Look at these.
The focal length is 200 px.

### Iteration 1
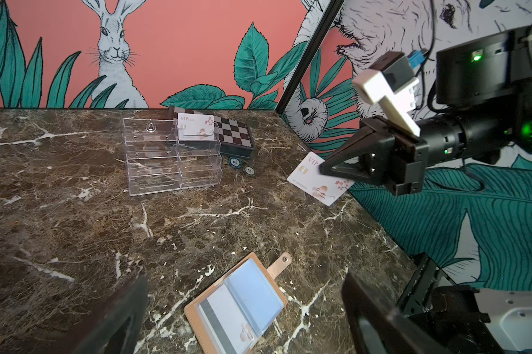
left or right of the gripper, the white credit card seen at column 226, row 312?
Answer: Left.
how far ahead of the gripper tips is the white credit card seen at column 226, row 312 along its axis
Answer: 13cm.

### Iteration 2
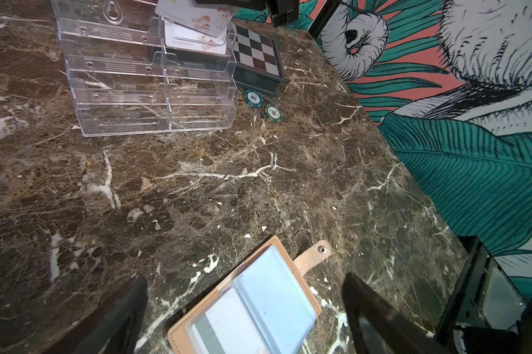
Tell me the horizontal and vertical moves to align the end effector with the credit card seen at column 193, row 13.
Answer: 6cm to the left / 14cm up.
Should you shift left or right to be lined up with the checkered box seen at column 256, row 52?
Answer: Right.

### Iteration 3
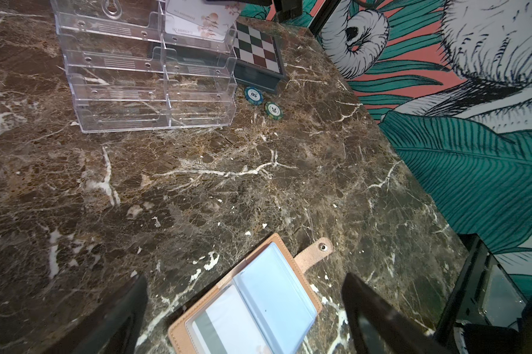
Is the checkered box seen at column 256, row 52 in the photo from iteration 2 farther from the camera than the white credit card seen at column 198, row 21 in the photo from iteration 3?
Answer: Yes.
